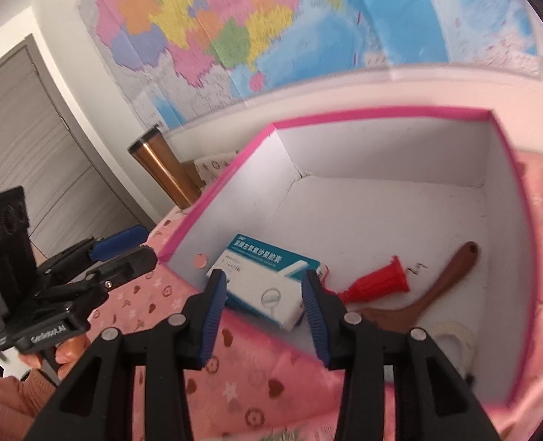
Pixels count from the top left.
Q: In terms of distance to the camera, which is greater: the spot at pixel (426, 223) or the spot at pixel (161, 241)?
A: the spot at pixel (161, 241)
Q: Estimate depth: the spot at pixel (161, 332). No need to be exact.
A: 7 cm
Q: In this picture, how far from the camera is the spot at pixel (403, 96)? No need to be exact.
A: 21 cm
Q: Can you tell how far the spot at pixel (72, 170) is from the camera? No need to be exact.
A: 95 cm
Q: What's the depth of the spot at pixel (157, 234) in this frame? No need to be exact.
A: 46 cm
